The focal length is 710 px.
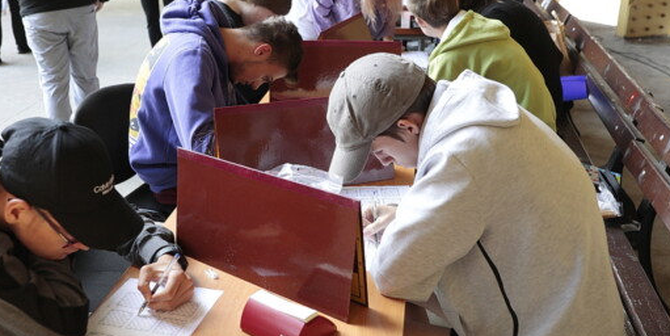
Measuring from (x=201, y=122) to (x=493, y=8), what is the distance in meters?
1.91

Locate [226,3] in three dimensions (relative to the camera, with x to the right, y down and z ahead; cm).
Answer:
(-42, -64, 272)

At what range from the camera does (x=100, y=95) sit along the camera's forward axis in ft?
8.37

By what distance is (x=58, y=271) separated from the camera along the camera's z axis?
1459 millimetres

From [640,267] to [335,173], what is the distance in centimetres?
112

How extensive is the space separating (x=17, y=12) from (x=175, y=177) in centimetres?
531

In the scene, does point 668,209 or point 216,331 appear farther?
point 668,209

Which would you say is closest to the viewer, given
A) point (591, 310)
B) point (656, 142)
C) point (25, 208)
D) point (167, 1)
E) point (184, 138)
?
point (25, 208)

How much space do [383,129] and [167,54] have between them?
3.06ft

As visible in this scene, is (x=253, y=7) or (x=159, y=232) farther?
(x=253, y=7)

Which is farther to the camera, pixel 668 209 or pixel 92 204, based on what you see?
pixel 668 209

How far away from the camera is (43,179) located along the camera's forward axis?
125 centimetres

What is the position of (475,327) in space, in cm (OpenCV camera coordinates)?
(31, 36, 163)

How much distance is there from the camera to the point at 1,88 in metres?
5.77

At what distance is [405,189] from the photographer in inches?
87.8

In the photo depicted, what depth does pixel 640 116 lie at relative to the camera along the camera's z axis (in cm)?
286

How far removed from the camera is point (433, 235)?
1450mm

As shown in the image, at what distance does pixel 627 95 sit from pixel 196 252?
2140 millimetres

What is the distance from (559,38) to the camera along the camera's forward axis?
436cm

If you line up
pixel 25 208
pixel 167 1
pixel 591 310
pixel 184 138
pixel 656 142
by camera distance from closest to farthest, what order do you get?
1. pixel 25 208
2. pixel 591 310
3. pixel 184 138
4. pixel 656 142
5. pixel 167 1

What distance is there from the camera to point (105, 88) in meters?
2.59

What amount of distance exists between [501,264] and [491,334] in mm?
203

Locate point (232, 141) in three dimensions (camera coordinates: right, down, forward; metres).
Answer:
(-0.30, -0.08, 2.04)
